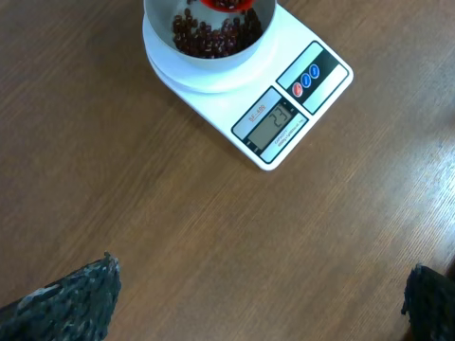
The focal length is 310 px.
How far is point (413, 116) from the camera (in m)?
0.359
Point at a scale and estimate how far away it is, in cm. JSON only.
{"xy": [263, 99], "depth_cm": 33.1}
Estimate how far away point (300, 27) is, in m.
0.345
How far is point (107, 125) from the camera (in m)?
0.342
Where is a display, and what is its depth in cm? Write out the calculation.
Pixel: (279, 117)
Edges: (254, 144), (286, 109)
Span in the image = √((286 − 254)² + (144 − 109)²) = 47 px
Actual span ≈ 5.2 cm
Distance = focal length × actual span / span in the image = 310 × 5.2 / 47 = 34.3 cm
